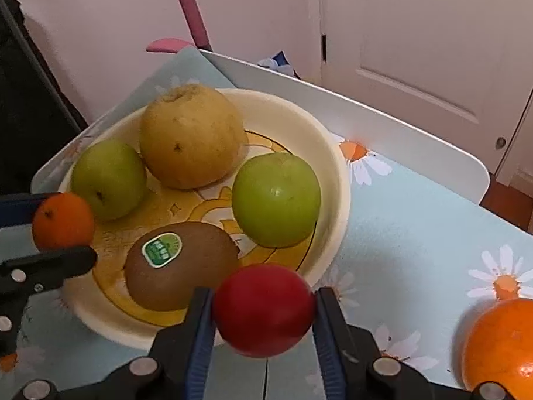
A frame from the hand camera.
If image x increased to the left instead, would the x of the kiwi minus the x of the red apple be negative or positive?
positive
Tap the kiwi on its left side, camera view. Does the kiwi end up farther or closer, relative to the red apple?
closer
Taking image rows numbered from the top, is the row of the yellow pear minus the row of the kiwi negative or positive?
negative
